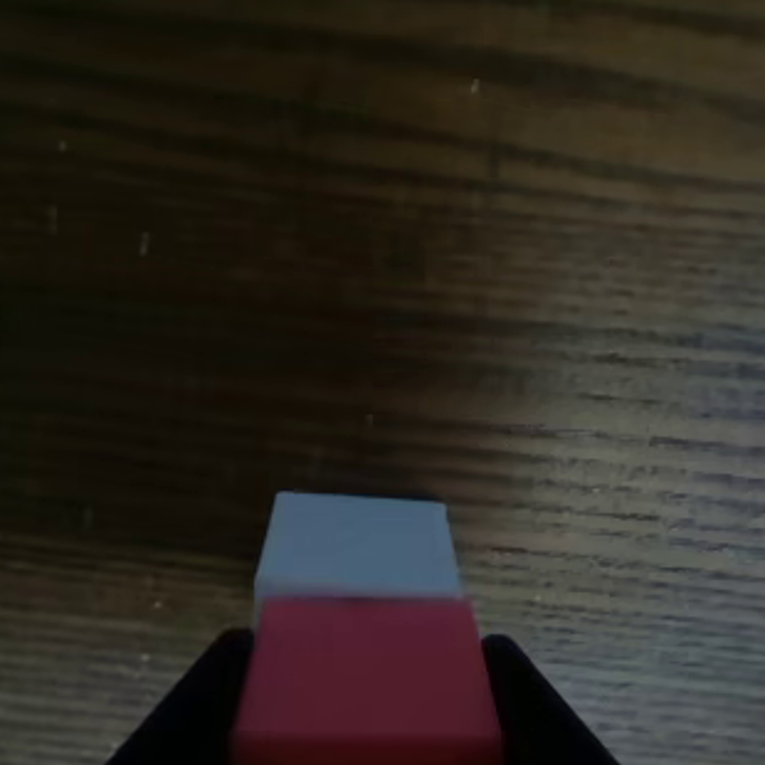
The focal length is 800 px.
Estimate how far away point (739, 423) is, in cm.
12.0
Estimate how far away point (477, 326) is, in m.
0.12
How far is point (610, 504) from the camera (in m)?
0.12
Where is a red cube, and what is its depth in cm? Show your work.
Position in the image: (363, 741)
Edge pixels: (240, 713), (494, 713)
Size in pixels = 494 - 240 = 254 px
Real size ≈ 2.5 cm
Depth = focal length × real size / size in pixels = 800 × 2.5 / 254 = 7.9 cm
